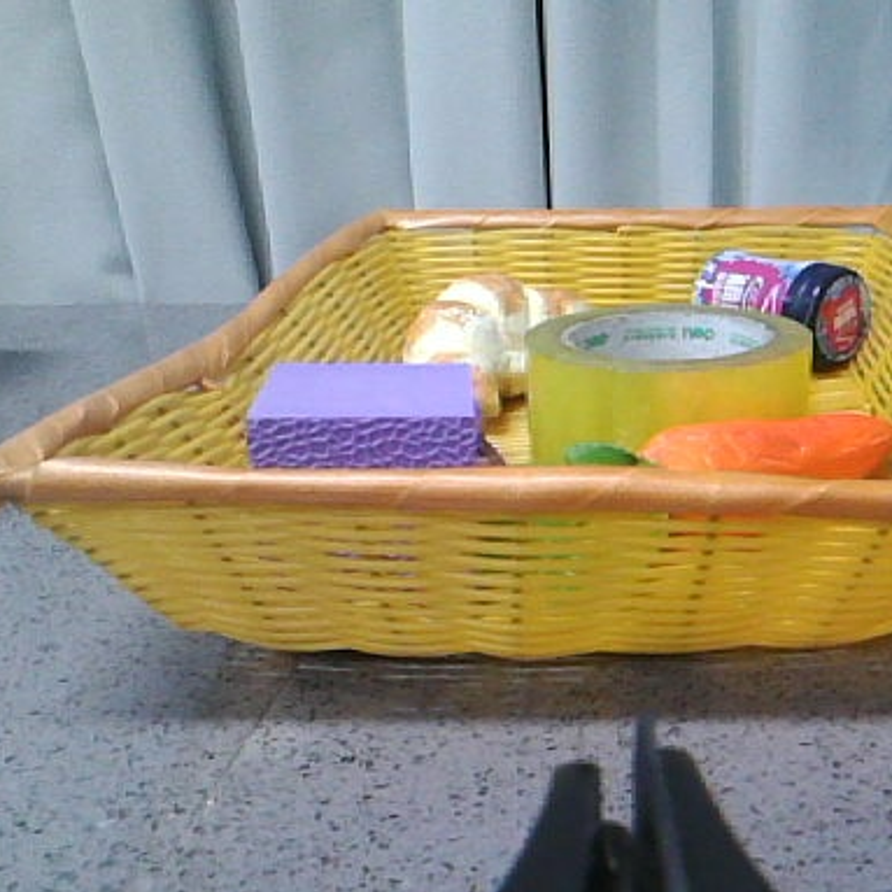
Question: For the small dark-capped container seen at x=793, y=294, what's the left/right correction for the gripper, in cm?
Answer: 8.1 to the right

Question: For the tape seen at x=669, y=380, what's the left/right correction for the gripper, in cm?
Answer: 1.7 to the right

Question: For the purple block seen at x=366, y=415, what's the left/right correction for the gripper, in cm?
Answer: 6.8 to the left

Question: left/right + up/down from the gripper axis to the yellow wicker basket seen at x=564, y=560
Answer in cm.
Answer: 1.4 to the left, 3.4 down

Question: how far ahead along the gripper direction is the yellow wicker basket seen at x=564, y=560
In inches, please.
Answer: 6.3

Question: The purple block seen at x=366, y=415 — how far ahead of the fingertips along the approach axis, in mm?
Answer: 198

